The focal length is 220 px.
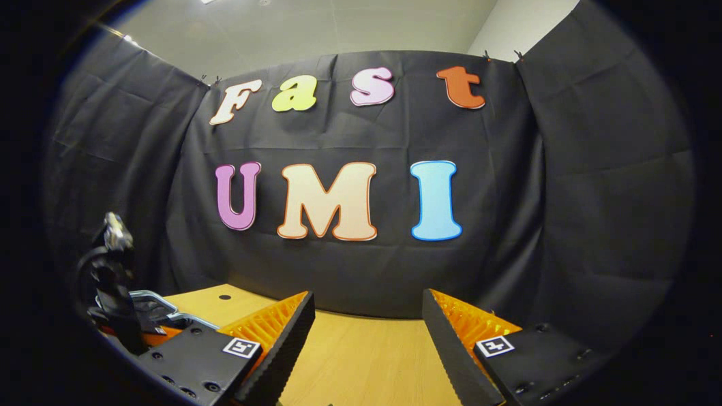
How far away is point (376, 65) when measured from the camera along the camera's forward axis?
32.78 inches

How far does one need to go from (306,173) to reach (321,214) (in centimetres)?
18.4

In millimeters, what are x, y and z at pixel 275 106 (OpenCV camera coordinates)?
(-406, -507, 881)

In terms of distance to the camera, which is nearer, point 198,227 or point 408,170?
point 408,170

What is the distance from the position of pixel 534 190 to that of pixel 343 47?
2.378 metres

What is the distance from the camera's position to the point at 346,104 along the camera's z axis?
83.0 centimetres

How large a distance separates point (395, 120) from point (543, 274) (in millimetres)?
921

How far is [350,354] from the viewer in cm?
47.1

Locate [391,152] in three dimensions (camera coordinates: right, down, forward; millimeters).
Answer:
(110, -205, 766)

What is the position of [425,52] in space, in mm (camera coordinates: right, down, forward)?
(307, -842, 800)

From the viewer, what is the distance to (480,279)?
67.2 cm

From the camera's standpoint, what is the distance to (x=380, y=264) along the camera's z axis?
2.365ft

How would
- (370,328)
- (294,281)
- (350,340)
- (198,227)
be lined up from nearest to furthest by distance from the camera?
1. (350,340)
2. (370,328)
3. (294,281)
4. (198,227)

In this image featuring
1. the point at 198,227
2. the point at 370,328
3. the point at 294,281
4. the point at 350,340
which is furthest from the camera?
the point at 198,227

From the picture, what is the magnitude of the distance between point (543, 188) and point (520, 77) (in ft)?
2.127

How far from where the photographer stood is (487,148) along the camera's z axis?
2.297ft

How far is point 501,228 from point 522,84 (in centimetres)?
79.8

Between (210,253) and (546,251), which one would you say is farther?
(210,253)

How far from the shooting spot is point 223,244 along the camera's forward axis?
32.63 inches

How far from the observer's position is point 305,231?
0.764m

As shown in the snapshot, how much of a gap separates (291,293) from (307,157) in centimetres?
61.0

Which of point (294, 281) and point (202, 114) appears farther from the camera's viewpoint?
point (202, 114)

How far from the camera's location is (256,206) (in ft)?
2.645
